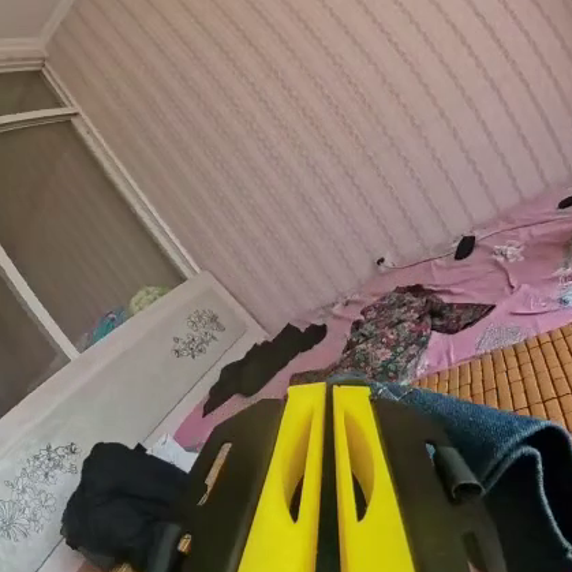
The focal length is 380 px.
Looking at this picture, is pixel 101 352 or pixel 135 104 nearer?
pixel 101 352

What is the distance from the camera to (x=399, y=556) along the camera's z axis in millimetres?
54

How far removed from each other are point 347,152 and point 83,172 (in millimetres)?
1428

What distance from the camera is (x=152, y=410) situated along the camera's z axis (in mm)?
1464

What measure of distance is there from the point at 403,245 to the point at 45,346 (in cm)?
163.8

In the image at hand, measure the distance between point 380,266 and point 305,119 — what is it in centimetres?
77.4

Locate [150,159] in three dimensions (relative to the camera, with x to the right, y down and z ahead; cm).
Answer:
(-74.8, -72.8, 207.3)

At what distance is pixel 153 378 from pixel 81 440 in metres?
0.42

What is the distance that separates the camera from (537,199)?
4.361ft

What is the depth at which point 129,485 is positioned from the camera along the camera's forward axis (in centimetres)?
85.1

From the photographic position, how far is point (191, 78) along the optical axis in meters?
1.83

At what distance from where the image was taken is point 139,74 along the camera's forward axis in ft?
6.26

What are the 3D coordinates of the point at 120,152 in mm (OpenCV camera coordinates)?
(-952, -809, 2119)

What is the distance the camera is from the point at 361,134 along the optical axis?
1.66 metres

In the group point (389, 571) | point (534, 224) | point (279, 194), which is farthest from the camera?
point (279, 194)

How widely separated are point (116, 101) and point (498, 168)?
1.98 m

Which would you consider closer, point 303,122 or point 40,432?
point 40,432

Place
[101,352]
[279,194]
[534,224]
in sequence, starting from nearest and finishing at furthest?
[534,224]
[101,352]
[279,194]

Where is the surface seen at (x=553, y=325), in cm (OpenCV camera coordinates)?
(49.7, 4.8, 60.5)

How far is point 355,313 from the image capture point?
1.48m

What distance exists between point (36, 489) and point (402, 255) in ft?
5.83

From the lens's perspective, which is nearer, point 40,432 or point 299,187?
point 40,432

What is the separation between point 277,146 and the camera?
1.82m
